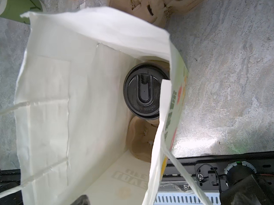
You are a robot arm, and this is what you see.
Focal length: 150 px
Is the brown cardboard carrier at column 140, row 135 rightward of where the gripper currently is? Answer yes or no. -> no
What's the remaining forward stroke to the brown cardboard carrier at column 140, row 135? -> 251 mm
